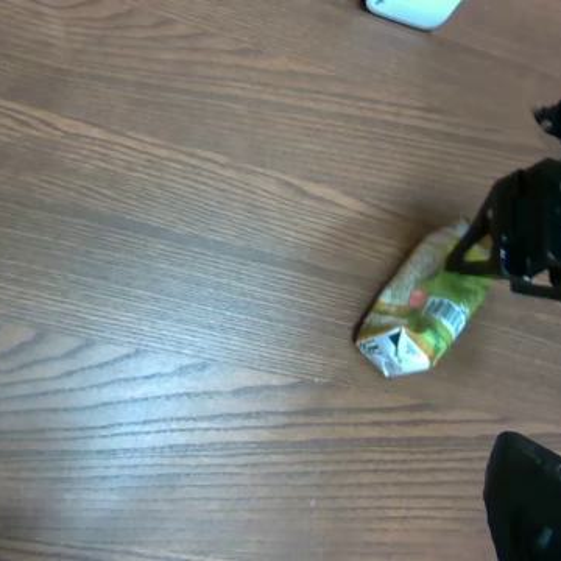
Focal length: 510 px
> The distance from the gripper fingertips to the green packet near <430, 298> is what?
Measured at the fingertips, my distance to the green packet near <430, 298> is 0.320 m.
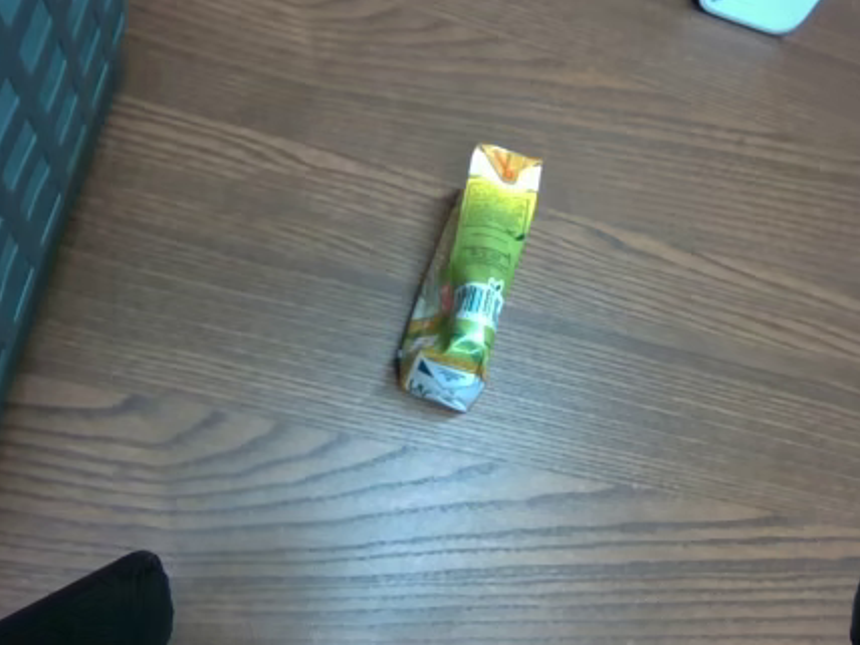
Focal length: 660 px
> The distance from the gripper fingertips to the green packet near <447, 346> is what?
Measured at the fingertips, my distance to the green packet near <447, 346> is 0.217 m.
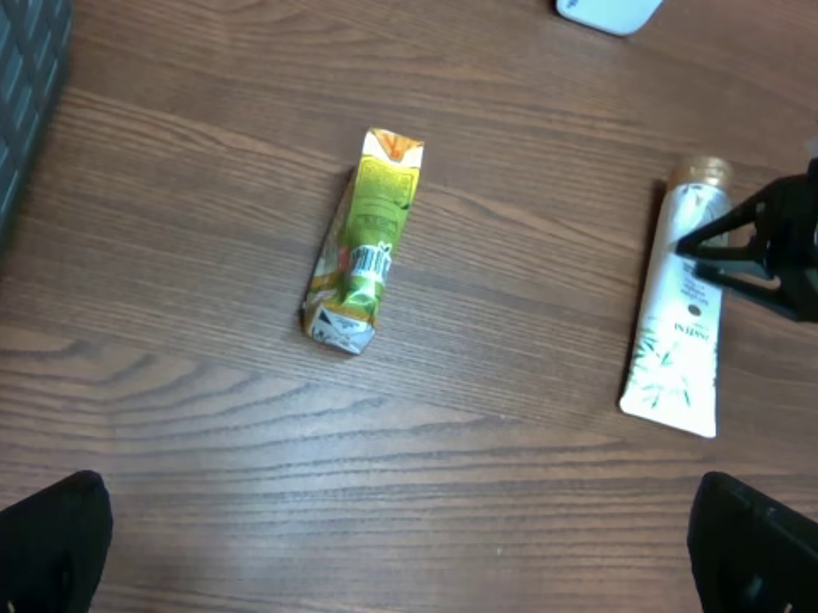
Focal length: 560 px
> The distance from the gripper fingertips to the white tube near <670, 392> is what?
Measured at the fingertips, my distance to the white tube near <670, 392> is 0.356 m.
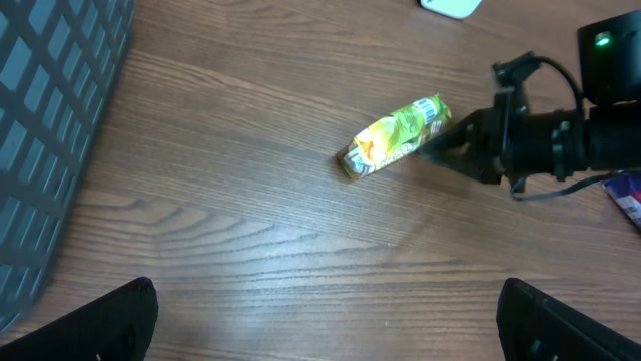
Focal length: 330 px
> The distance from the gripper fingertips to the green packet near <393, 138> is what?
Measured at the fingertips, my distance to the green packet near <393, 138> is 0.281 m.
